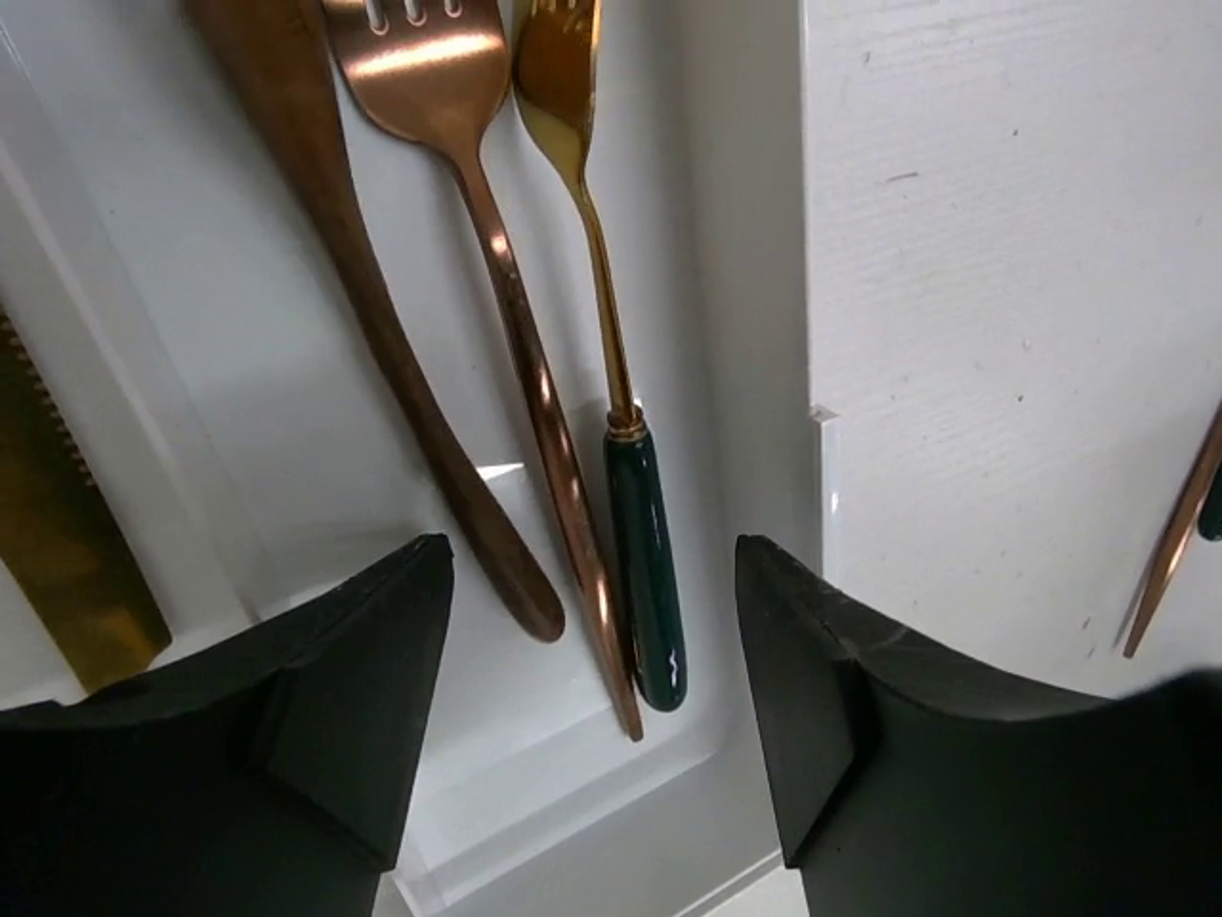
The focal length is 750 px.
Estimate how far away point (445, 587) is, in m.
0.149
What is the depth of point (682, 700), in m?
0.194
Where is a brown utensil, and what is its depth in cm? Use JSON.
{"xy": [270, 42], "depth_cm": 10.4}
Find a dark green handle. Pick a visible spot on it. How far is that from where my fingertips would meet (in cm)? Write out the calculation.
Where the fingertips would meet: at (587, 550), depth ~ 14.9 cm
Dark green handle: at (638, 511), depth ~ 16.1 cm
Forward = object depth - fingertip depth = 16.1 - 14.9 = 1.2 cm
Right of the fingertips ~ 1.1 cm
Down from the fingertips ~ -0.7 cm
Total distance = sqrt(forward**2 + right**2 + down**2) = sqrt(1.2**2 + 1.1**2 + (-0.7)**2) = 1.8 cm
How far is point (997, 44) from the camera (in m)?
0.174
